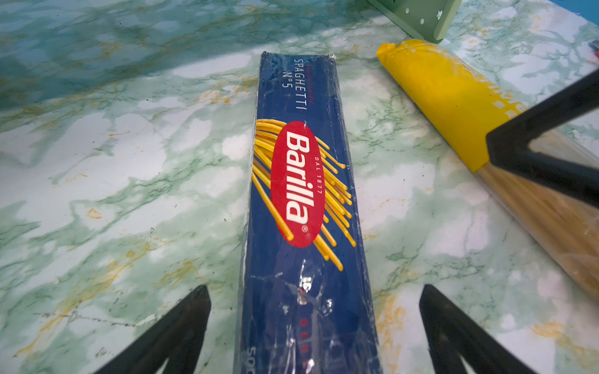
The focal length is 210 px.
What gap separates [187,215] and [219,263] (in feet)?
0.143

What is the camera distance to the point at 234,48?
0.852ft

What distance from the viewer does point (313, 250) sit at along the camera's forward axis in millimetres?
110

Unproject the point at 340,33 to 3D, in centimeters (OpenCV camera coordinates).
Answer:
(5.6, -19.3, 27.3)

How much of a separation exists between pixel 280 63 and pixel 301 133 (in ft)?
0.272

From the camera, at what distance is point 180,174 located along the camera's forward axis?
182 millimetres

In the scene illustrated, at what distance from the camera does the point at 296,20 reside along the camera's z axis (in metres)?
0.288

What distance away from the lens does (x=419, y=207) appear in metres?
0.162

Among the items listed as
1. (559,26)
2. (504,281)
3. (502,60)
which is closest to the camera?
(504,281)

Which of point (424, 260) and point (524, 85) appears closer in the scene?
point (424, 260)

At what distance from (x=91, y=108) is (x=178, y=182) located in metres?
0.129

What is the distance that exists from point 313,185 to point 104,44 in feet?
1.049

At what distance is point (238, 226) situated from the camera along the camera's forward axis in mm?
161

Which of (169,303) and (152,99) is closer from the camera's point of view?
(169,303)

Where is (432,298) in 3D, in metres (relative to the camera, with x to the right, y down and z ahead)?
(0.053, 0.041, 0.084)

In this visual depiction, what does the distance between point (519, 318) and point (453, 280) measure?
40 millimetres

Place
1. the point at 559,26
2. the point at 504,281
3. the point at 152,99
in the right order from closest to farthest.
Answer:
the point at 504,281
the point at 152,99
the point at 559,26

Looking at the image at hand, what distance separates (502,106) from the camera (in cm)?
16.3

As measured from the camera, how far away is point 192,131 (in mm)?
203

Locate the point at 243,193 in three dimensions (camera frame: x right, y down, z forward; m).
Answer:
(-0.042, 0.004, 0.173)

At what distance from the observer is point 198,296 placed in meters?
0.094

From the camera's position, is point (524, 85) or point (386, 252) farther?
point (524, 85)

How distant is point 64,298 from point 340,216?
17.3 cm
